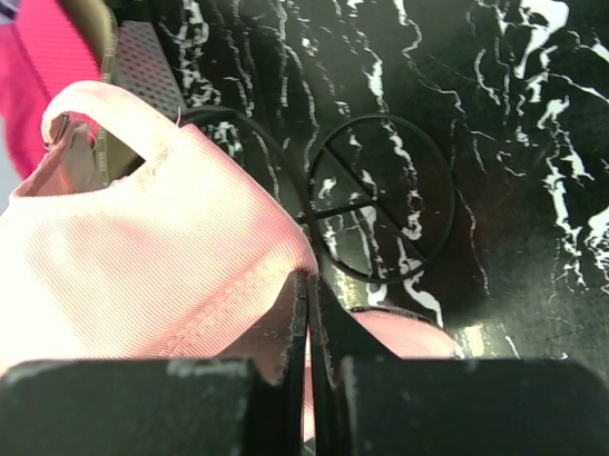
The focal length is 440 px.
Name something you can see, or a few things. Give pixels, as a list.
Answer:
- black wire ring (351,202)

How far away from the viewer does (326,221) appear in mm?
405

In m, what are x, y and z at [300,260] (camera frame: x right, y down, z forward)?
(-0.001, 0.011, 0.144)

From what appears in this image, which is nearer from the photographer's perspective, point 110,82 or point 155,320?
point 155,320

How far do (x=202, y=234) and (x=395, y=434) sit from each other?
4.71 inches

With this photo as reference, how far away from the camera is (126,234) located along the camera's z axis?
143mm

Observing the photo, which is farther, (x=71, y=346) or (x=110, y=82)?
(x=110, y=82)

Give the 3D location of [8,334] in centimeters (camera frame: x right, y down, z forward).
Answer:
(-9.6, 3.5, 14.3)

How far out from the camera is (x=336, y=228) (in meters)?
0.399

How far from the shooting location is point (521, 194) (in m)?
0.297

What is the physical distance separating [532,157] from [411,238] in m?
0.109

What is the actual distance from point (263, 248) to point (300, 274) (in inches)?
0.58

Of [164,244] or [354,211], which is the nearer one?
[164,244]

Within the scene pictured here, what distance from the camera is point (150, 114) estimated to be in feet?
0.496

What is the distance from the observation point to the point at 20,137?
42.0 cm

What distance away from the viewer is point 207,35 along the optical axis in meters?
0.477

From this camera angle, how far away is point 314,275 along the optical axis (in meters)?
0.140
